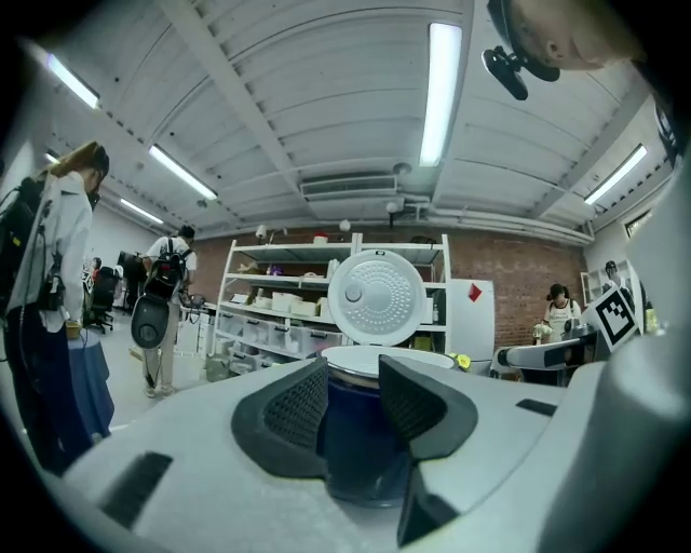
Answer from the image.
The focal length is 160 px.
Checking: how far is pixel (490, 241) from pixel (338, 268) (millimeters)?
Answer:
Close to 2844 mm.
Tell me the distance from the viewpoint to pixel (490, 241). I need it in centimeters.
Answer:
About 210.9 cm.
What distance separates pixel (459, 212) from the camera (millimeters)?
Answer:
Estimated at 1886 mm.
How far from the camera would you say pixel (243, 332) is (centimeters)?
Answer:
Roughly 175.7 cm from the viewpoint.
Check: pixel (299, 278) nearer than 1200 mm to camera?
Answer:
no
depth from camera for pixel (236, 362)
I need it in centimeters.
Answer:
It's 161.0 cm away.
